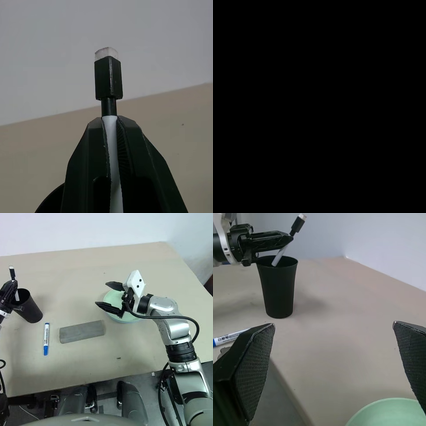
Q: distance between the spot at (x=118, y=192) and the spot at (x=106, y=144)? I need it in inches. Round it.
1
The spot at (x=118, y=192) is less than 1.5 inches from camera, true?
No.
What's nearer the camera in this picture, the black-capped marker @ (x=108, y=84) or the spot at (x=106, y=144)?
spot at (x=106, y=144)
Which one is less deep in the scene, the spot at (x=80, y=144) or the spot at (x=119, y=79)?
spot at (x=80, y=144)
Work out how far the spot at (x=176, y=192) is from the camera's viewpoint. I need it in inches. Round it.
2
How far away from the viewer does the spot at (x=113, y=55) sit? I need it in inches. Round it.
4
